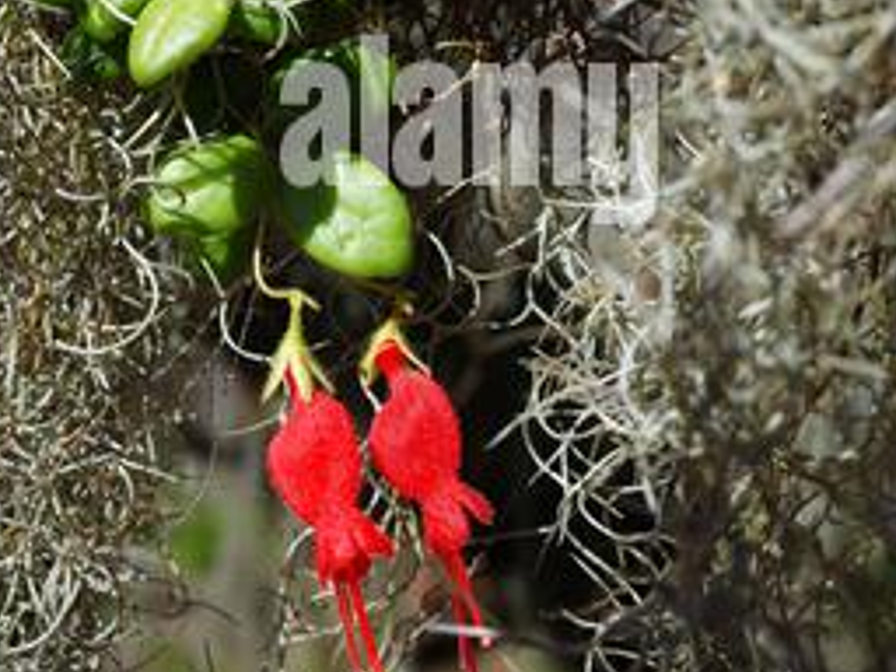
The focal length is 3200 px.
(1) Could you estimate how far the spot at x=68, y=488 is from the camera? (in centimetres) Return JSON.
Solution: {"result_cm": 28.5}
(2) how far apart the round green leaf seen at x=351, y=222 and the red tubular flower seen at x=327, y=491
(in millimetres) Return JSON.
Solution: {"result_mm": 22}
